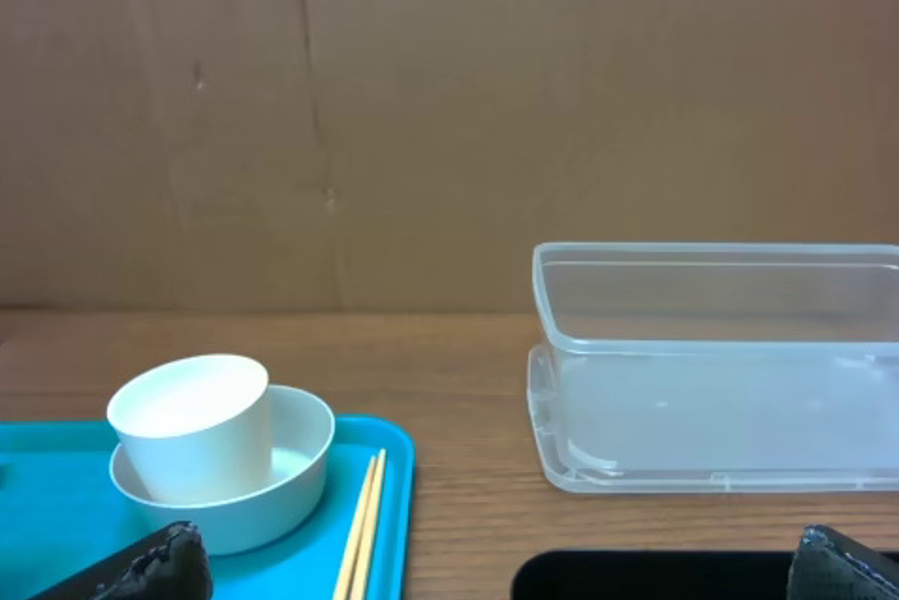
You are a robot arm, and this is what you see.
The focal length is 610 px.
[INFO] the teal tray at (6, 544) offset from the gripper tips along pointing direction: 18.5 cm
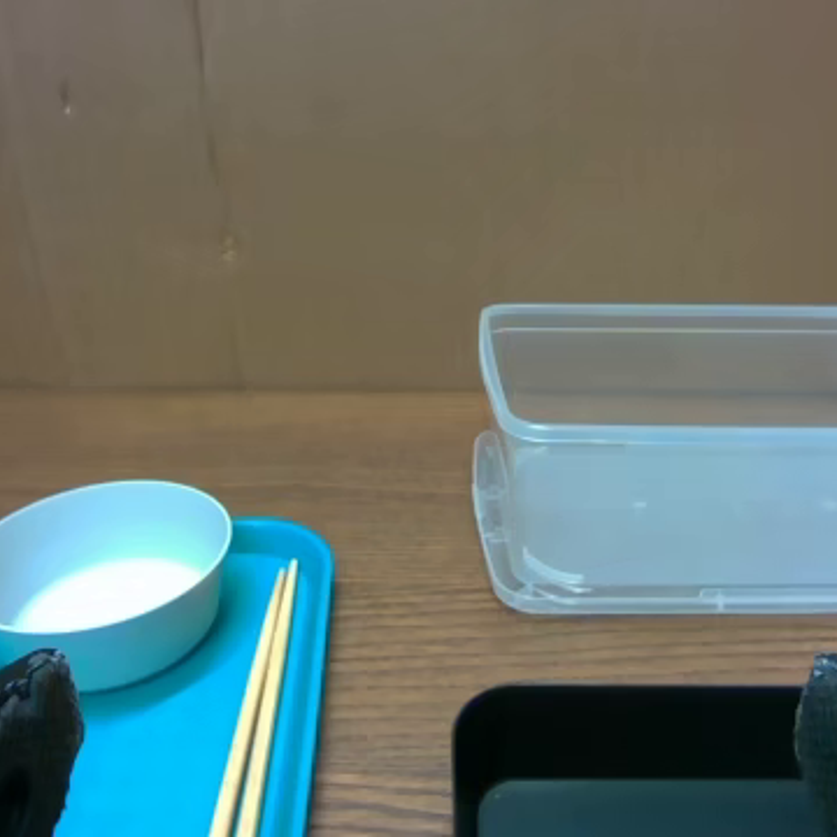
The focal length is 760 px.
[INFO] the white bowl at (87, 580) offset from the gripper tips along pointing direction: 24.9 cm
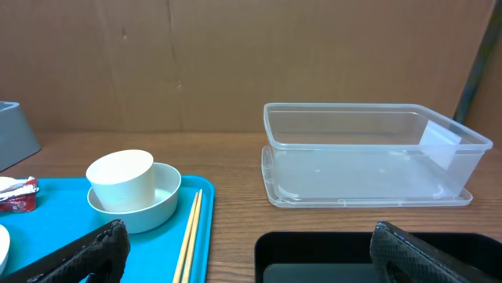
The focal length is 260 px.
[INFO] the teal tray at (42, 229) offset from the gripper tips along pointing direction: 18.6 cm
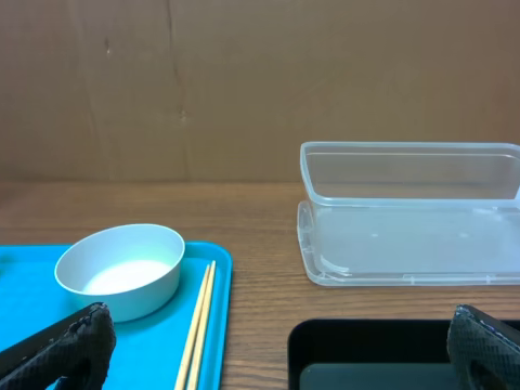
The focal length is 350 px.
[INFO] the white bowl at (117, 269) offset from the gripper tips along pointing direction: 25.1 cm
